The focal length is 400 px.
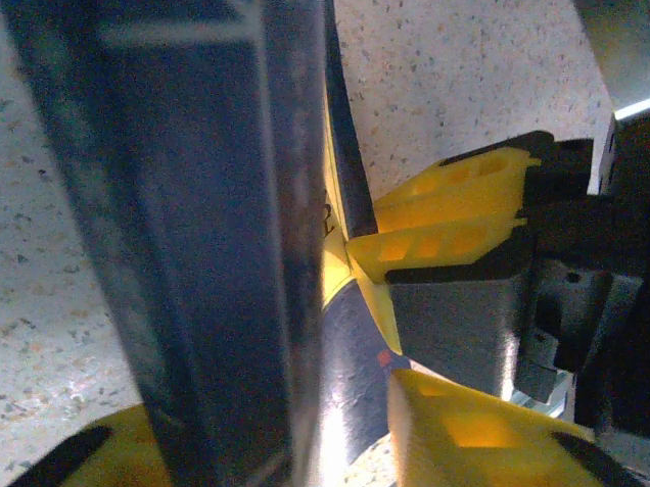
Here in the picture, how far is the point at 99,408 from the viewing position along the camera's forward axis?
122 millimetres

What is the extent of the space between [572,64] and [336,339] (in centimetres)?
19.0

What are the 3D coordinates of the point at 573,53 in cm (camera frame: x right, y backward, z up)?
(13.1, -20.7, 10.0)

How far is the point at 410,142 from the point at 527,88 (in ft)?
0.262

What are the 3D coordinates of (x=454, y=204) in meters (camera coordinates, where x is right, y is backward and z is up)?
(0.043, -0.133, 0.013)

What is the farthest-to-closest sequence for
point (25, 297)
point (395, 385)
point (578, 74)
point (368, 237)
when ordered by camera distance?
point (578, 74) → point (368, 237) → point (25, 297) → point (395, 385)

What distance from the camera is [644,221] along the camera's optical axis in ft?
0.284

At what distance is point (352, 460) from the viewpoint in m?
0.184

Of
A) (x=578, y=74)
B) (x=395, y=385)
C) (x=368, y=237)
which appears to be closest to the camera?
(x=395, y=385)

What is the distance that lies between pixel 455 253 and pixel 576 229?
0.093 feet

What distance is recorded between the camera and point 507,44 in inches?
7.11

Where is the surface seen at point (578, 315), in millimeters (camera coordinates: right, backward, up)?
(62, -96, -18)

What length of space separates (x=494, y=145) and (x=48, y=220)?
139mm

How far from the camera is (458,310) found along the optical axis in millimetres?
103

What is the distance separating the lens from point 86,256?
4.40 inches

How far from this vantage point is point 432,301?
0.346 feet

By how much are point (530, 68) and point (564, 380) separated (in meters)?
0.149

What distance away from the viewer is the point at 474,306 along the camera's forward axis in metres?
0.099

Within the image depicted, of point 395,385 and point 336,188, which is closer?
point 395,385

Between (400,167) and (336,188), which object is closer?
(336,188)

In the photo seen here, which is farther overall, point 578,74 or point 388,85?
point 578,74

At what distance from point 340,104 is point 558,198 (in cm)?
7.6

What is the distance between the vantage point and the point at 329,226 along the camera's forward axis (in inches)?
5.63
